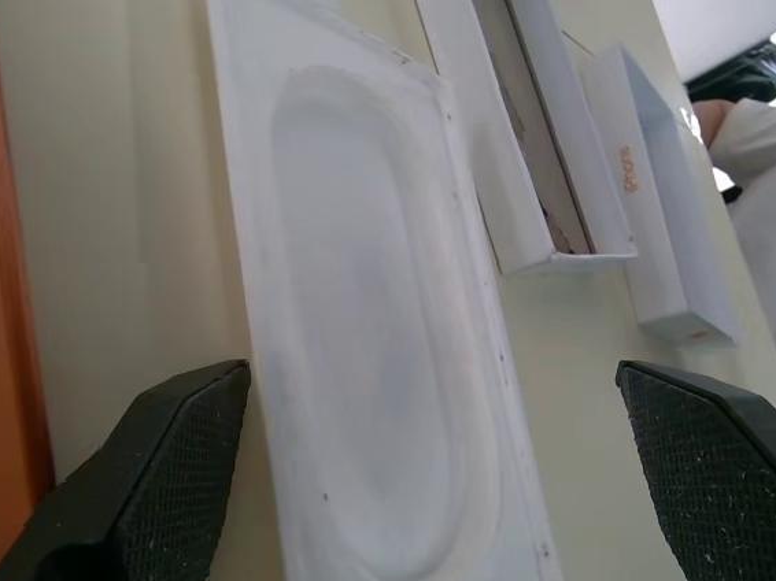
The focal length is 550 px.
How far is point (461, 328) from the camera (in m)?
0.156
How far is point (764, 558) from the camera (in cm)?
6.3
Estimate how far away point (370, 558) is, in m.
0.107
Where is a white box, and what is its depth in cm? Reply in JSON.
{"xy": [682, 300], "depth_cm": 28.4}
